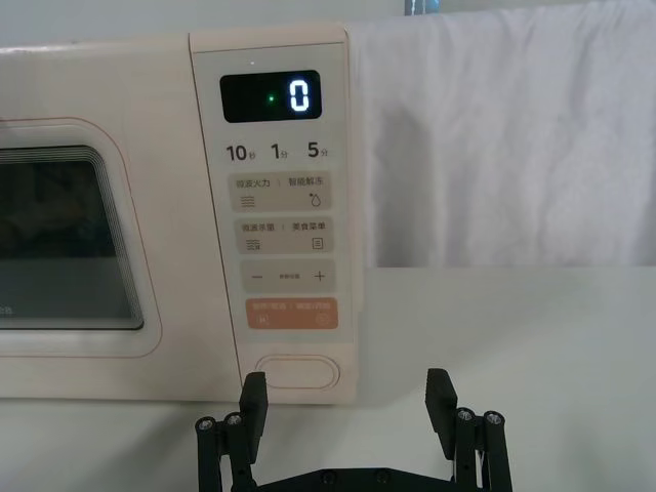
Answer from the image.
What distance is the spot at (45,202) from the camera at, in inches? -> 9.8
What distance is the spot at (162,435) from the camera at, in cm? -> 28.0
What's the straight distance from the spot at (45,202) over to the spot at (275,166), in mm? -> 149
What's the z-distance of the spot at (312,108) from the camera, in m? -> 0.211
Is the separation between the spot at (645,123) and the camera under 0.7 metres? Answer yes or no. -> yes
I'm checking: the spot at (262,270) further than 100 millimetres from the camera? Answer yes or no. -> yes
